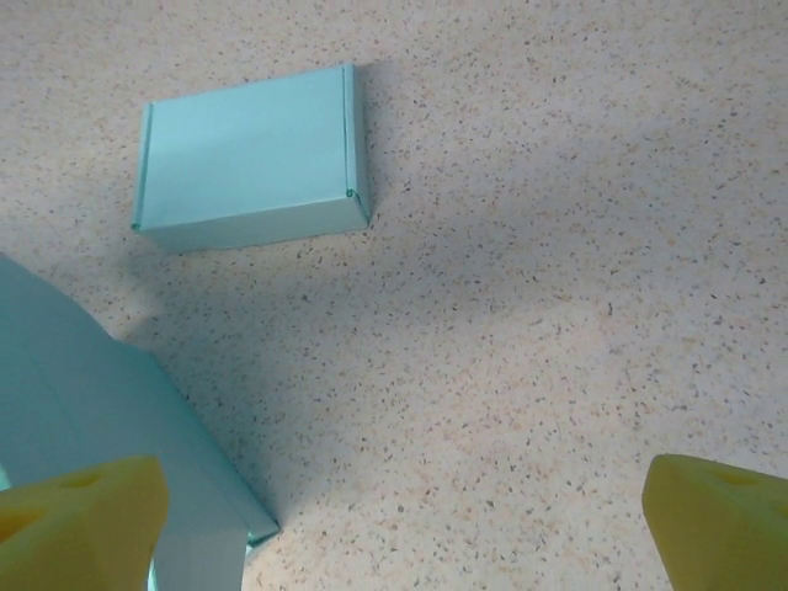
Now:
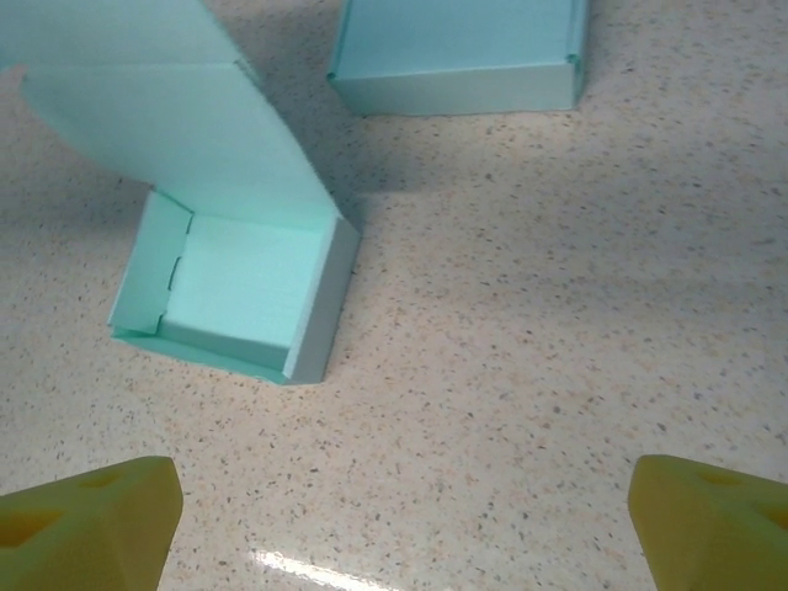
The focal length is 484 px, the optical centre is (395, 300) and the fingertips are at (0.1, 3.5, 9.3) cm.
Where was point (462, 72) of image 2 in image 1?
[259, 212]
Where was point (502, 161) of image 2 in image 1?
[315, 282]
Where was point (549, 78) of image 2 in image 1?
[337, 208]
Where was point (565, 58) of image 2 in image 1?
[345, 193]
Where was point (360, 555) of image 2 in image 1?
out of view
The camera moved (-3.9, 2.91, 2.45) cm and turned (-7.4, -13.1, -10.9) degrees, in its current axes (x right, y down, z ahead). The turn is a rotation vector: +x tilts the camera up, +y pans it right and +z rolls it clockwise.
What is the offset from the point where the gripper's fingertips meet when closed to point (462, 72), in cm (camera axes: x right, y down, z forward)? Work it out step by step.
Match in image 1: (259, 212)
Lens distortion: small
With the camera's turn undone = (259, 212) rotated by (7.4, 13.1, 10.9) degrees = (395, 136)
Shift in x = 395 − 462 = -67 px
Pixels from centre = 395 − 395 = 0 px
Depth = (focal length × move right − pixels from centre × move ahead) ÷ shift = (484 × (-3.9) − 0 × 2.45) ÷ (-67) = (-1887.6 − 0) ÷ (-67) = -1887.6 ÷ (-67) = 28.2 cm
Right of the camera = (x − centre x) × depth ÷ focal length = (462 − 395) × 28.2 ÷ 484 = 3.9 cm
Down from the camera = (y − centre y) × depth ÷ focal length = (72 − 300) × 28.2 ÷ 484 = -13.3 cm
From the fingertips = (right, down, depth) − fingertips = (3.9, -13.3, 28.2) − (0.1, 3.5, 9.3) = (3.8, -16.8, 18.9) cm
Between the fingers? no
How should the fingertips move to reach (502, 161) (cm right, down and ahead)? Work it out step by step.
Match in image 1: (315, 282)
Lens distortion: small
With the camera's turn undone = (315, 282) rotated by (7.4, 13.1, 10.9) degrees = (436, 215)
Shift in x = 436 − 502 = -66 px
Pixels from centre = 436 − 395 = 41 px
Depth = (focal length × move right − pixels from centre × move ahead) ÷ shift = (484 × (-3.9) − 41 × 2.45) ÷ (-66) = (-1887.6 − 100.45) ÷ (-66) = -1988.05 ÷ (-66) = 30.1 cm
Right of the camera = (x − centre x) × depth ÷ focal length = (502 − 395) × 30.1 ÷ 484 = 6.7 cm
Down from the camera = (y − centre y) × depth ÷ focal length = (161 − 300) × 30.1 ÷ 484 = -8.6 cm
From the fingertips = (right, down, depth) − fingertips = (6.7, -8.6, 30.1) − (0.1, 3.5, 9.3) = (6.6, -12.1, 20.8) cm
Between the fingers? no
